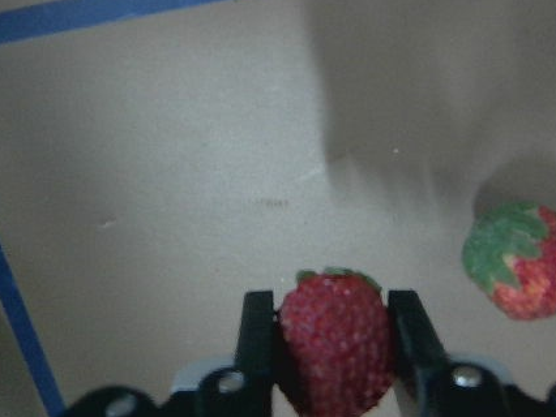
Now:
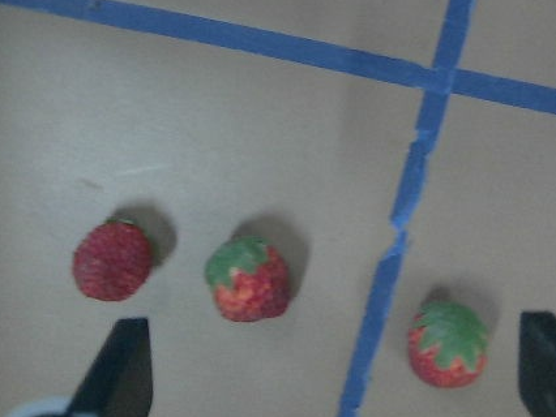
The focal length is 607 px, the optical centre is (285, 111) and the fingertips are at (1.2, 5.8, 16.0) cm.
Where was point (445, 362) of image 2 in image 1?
out of view
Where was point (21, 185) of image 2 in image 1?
[194, 230]
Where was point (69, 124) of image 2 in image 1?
[219, 140]
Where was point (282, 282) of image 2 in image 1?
out of view
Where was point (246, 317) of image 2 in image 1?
[548, 312]
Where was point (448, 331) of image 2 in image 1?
out of view
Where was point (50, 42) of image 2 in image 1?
[155, 51]
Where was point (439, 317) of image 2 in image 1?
out of view
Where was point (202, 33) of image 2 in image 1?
out of view
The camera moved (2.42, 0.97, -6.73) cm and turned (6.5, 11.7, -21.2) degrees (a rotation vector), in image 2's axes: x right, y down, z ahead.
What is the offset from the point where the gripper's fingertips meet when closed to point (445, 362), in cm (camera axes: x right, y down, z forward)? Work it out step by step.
In image 1: out of view, so can't triangulate
Depth by eye ≈ 22.4 cm
Right of the camera = (x - centre x) · depth / focal length = (445 - 285) · 22.4 / 607 = 5.9 cm
Down from the camera = (y - centre y) · depth / focal length = (362 - 111) · 22.4 / 607 = 9.3 cm
Offset = (right, down, depth) - fingertips = (5.9, 9.3, 22.4) - (1.2, 5.8, 16.0) = (4.7, 3.5, 6.4) cm
Between the fingers? no
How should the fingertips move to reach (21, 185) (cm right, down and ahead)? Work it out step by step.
In image 1: (194, 230)
Lens distortion: small
Corrected for the turn = (194, 230) rotated by (-6.5, -11.7, 21.2) degrees = (5, 243)
Shift in y = 243 - 185 = 58 px
Pixels from centre = 243 - 111 = 132 px
Depth = (focal length · move down - pixels from centre · move ahead) / shift = (607 · 0.97 - 132 · (-6.73)) / 58 = (588.79 - (-888.36)) / 58 = 1477.15 / 58 = 25.5 cm
Right of the camera = (x - centre x) · depth / focal length = (21 - 285) · 25.5 / 607 = -11.1 cm
Down from the camera = (y - centre y) · depth / focal length = (185 - 111) · 25.5 / 607 = 3.1 cm
Offset = (right, down, depth) - fingertips = (-11.1, 3.1, 25.5) - (1.2, 5.8, 16.0) = (-12.3, -2.7, 9.5) cm
Between the fingers? no
